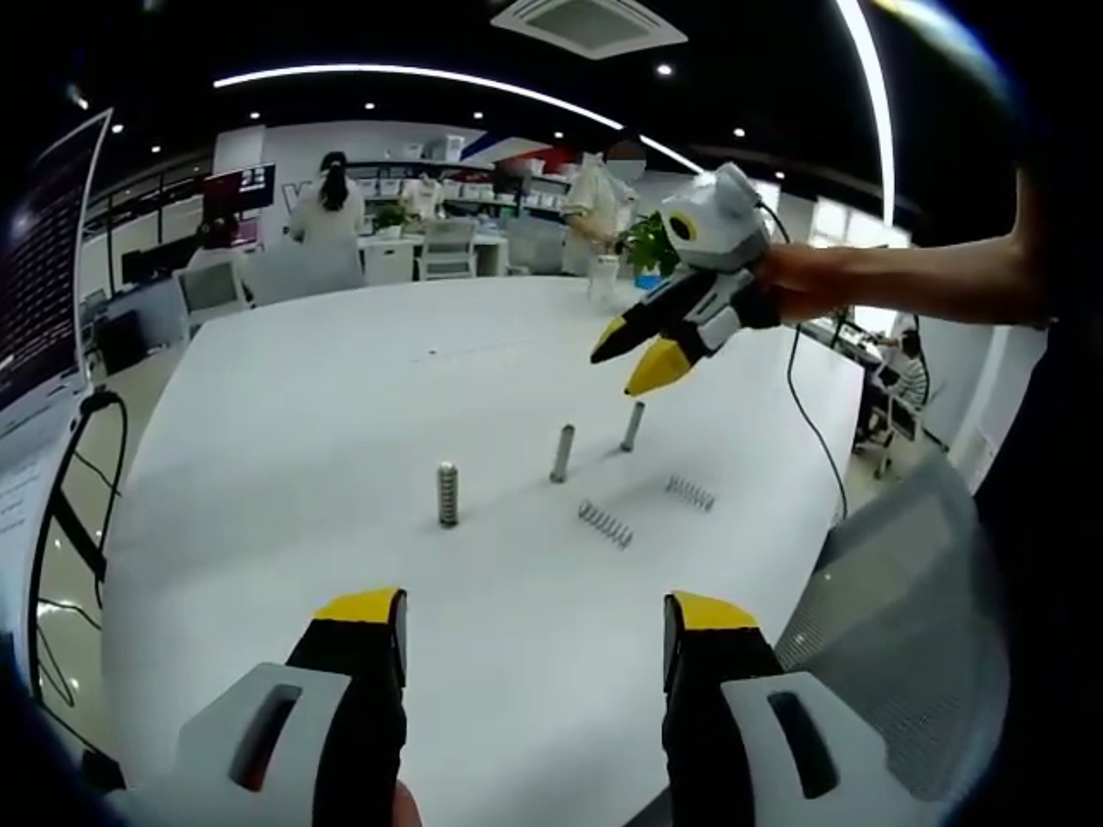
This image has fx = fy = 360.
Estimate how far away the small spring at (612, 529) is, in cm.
31.9
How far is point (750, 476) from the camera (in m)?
0.395
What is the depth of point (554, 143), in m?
4.845
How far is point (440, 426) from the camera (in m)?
0.398
